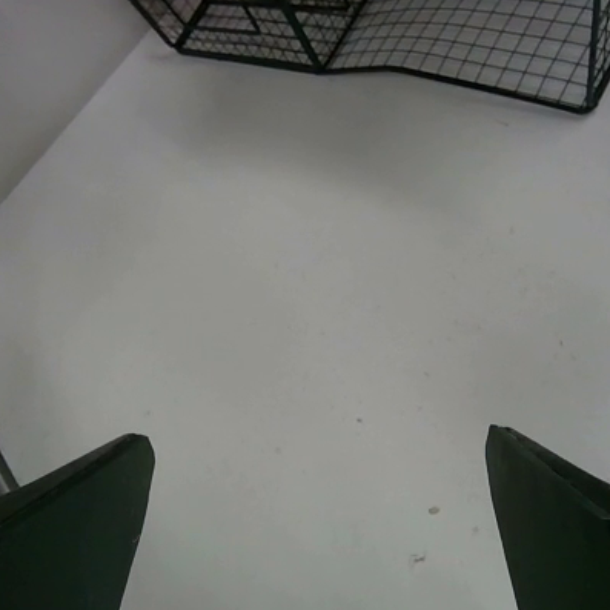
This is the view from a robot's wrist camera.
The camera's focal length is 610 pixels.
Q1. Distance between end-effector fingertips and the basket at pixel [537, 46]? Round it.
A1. approx 0.37 m

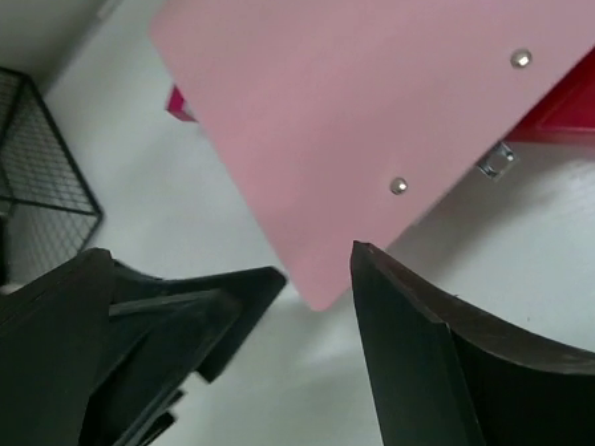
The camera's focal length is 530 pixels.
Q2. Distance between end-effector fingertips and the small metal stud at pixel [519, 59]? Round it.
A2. approx 0.15 m

